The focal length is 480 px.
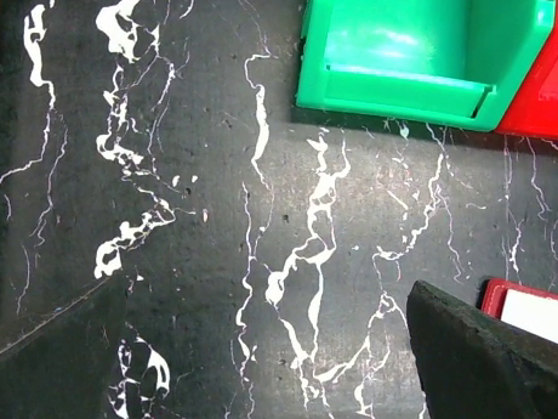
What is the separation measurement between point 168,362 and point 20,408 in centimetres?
21.4

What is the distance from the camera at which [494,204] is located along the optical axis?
31.3 centimetres

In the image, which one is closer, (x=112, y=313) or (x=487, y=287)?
(x=112, y=313)

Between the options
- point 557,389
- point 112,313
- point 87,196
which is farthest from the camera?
point 87,196

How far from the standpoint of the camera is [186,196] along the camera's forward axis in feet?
0.986

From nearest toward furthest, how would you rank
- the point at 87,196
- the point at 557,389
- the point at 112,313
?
1. the point at 557,389
2. the point at 112,313
3. the point at 87,196

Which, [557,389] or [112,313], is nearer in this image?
[557,389]

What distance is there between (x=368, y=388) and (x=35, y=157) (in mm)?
255

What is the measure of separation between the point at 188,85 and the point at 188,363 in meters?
0.176

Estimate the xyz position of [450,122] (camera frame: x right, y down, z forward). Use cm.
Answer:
(10.2, -5.2, 28.5)

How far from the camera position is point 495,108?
0.275 metres

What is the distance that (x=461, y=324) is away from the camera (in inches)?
4.23

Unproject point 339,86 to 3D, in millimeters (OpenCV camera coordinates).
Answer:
(34, -69, 272)

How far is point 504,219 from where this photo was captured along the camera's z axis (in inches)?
12.29

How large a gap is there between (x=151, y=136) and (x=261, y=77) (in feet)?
0.263

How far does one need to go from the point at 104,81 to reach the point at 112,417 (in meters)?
0.210

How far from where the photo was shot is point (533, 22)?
242 mm

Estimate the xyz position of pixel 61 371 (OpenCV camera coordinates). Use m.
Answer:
(-0.049, 0.036, 0.103)

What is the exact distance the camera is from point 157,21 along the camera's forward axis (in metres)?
0.308

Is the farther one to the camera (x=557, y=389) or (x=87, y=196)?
(x=87, y=196)

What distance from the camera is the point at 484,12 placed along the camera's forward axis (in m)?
0.299

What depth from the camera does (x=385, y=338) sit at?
0.301m

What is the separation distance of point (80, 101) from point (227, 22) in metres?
0.107
